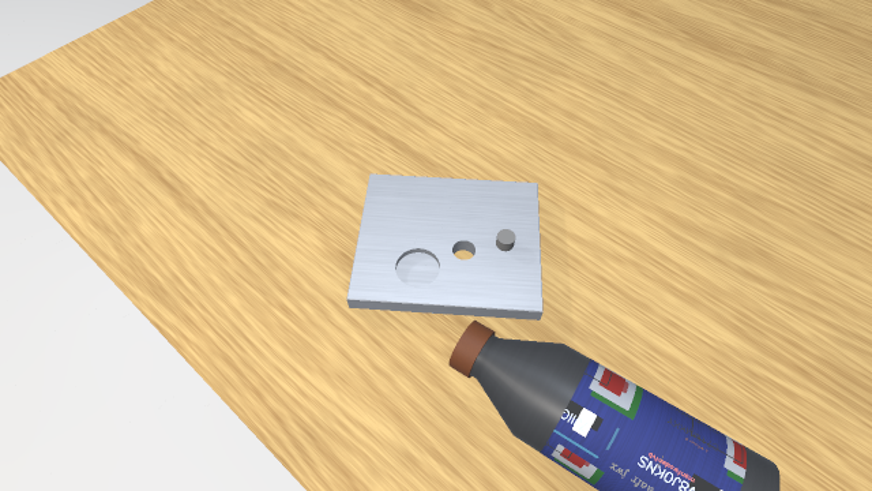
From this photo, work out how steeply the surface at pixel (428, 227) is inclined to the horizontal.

0°

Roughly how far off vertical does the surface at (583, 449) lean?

40°

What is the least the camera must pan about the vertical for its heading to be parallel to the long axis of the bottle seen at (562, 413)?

56°

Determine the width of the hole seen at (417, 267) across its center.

3.0 centimetres

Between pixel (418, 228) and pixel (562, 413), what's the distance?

16.1 centimetres

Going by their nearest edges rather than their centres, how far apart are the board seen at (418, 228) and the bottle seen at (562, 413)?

2.2 centimetres

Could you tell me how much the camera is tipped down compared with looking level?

57°

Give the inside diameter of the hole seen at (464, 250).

1.6 centimetres

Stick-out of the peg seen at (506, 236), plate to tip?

0.9 centimetres

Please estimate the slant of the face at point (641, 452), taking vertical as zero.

68°

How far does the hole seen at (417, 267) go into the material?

0.5 centimetres

